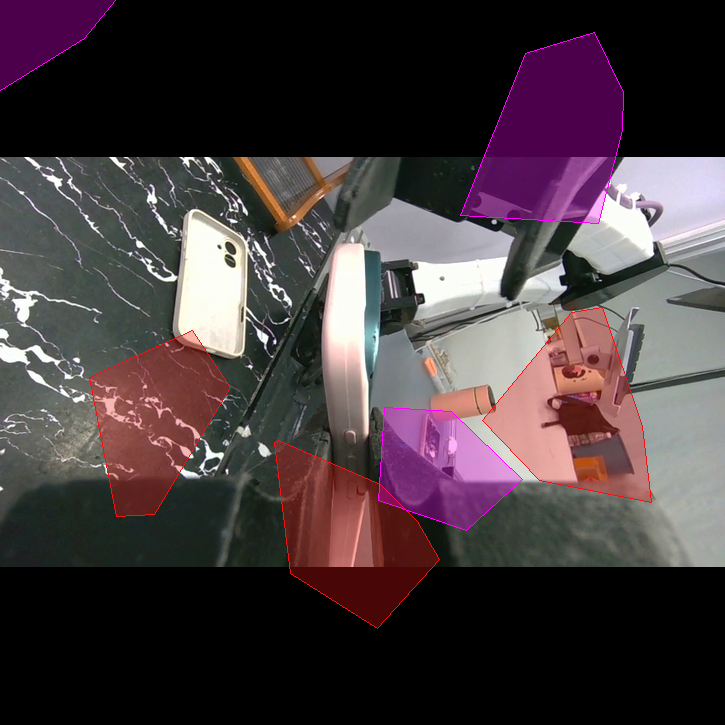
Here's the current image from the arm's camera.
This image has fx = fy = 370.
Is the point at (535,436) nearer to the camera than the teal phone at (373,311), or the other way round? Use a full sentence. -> Between the teal phone at (373,311) and the point at (535,436), the one that comes first in depth is the teal phone at (373,311).
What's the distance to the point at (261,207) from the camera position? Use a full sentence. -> Relative to the camera, the point at (261,207) sits at a depth of 49.2 cm.
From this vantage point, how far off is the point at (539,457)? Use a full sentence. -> The range from the camera to the point at (539,457) is 229.2 cm.
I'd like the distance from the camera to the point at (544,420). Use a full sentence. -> The depth of the point at (544,420) is 238.0 cm.
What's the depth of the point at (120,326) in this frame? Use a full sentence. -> The distance between the lens and the point at (120,326) is 29.5 cm.
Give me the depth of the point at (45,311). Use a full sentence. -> The z-distance from the camera to the point at (45,311) is 25.4 cm.
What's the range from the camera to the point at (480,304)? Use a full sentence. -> The distance between the camera and the point at (480,304) comes out to 48.9 cm.
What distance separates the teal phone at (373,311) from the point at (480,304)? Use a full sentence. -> The teal phone at (373,311) and the point at (480,304) sit about 42.1 cm from each other.
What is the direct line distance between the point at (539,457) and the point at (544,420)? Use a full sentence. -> As the crow flies, the point at (539,457) to the point at (544,420) is 24.4 cm.
